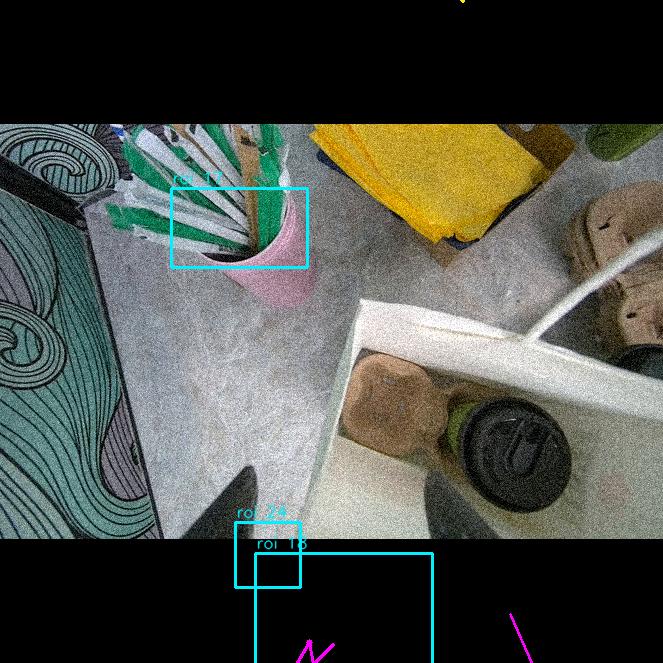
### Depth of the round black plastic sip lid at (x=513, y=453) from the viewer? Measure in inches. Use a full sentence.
The round black plastic sip lid at (x=513, y=453) lies at roughly 7.9 inches from the camera.

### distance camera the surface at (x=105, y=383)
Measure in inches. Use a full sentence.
Looking through the camera, the surface at (x=105, y=383) is about 17.0 inches away.

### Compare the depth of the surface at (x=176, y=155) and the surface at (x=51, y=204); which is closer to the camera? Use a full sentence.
When the surface at (x=176, y=155) and the surface at (x=51, y=204) are compared by distance to the camera, the closer is the surface at (x=176, y=155).

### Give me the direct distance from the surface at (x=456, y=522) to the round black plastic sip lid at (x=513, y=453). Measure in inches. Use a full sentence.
The direct distance between the surface at (x=456, y=522) and the round black plastic sip lid at (x=513, y=453) works out to 7.1 inches.

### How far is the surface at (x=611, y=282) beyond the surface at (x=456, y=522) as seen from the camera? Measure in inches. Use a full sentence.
The distance from the camera to the surface at (x=611, y=282) minus the distance to the surface at (x=456, y=522) comes out to 8.8 inches.

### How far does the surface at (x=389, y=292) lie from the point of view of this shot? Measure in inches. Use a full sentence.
Along the camera's viewing axis, the surface at (x=389, y=292) is 14.9 inches out.

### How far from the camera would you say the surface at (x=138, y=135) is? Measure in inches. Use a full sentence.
Seen from the camera, the surface at (x=138, y=135) lies at a depth of 7.7 inches.

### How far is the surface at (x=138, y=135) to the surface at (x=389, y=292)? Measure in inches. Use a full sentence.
In the real scene, the surface at (x=138, y=135) and the surface at (x=389, y=292) are separated by 12.0 inches, point to point.

